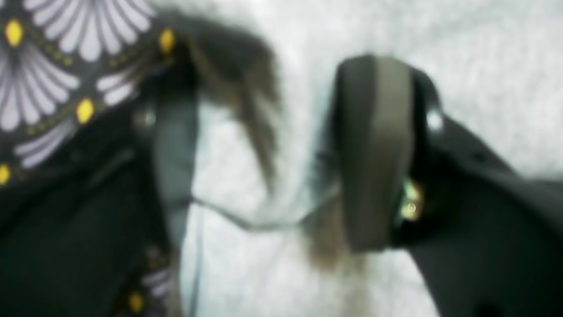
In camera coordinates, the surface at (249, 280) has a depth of 12.6cm.
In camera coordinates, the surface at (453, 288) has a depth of 9.0cm.
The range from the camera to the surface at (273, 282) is 12.6cm.
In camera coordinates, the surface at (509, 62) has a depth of 12.2cm.
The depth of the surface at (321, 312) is 12.7cm.
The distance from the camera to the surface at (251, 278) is 12.6cm.
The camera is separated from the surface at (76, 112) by 14.6cm.
